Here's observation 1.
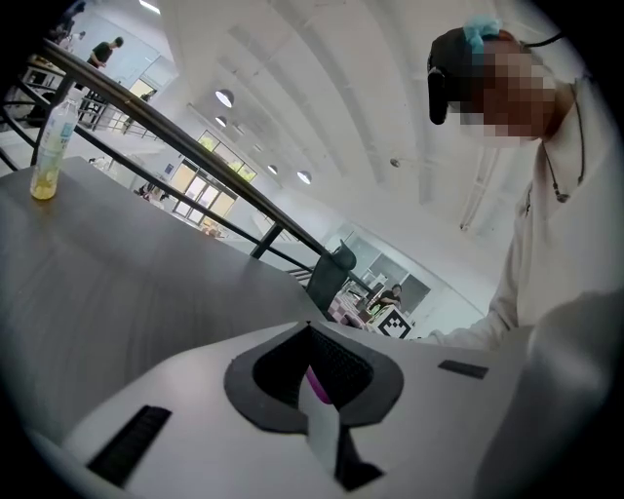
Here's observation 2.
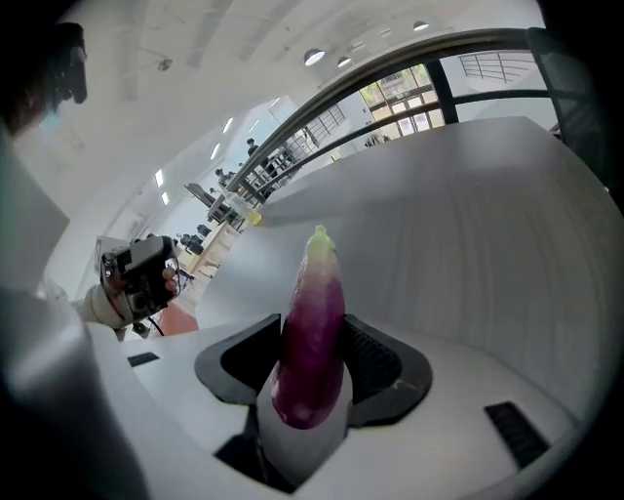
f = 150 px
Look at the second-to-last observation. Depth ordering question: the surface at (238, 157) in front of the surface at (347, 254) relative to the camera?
no

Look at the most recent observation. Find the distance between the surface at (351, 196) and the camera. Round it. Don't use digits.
thirty-four centimetres

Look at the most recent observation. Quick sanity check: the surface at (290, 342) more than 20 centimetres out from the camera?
no

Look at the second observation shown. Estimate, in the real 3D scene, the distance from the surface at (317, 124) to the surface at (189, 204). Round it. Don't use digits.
six hundred thirty-one centimetres

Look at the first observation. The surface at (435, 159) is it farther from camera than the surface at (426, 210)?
no

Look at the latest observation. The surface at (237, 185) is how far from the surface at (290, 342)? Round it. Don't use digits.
one hundred forty-nine centimetres

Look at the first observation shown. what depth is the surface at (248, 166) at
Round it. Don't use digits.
seven hundred eleven centimetres

